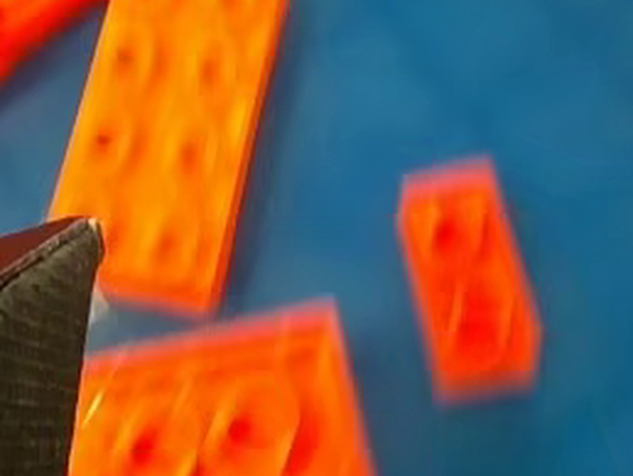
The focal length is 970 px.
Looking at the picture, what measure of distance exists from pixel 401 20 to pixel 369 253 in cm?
4.6

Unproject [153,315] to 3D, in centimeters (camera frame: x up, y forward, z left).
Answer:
(-1.3, 16.2, 2.7)

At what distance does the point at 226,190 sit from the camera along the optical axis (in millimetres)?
165

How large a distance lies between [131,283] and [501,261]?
61mm

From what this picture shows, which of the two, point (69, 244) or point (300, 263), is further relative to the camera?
point (300, 263)

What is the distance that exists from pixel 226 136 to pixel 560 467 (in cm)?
7.6

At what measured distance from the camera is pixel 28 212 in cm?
17.3

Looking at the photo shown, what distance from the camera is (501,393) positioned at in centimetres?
15.6

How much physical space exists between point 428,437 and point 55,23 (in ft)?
0.337

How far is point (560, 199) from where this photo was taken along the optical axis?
0.166 m

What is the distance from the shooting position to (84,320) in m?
0.098

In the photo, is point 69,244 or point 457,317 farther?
point 457,317

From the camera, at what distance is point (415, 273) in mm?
162

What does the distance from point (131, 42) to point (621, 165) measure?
8.9 cm

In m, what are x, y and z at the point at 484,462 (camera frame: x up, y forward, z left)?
(-0.034, 0.153, -0.026)

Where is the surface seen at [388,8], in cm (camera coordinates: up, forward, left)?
(4.3, 18.1, -1.3)

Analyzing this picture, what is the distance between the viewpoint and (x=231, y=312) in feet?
0.532

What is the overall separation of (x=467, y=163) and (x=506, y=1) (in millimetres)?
34

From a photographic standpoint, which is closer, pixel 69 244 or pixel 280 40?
pixel 69 244

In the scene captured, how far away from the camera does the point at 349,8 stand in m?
0.181

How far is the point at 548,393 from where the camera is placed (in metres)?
0.155
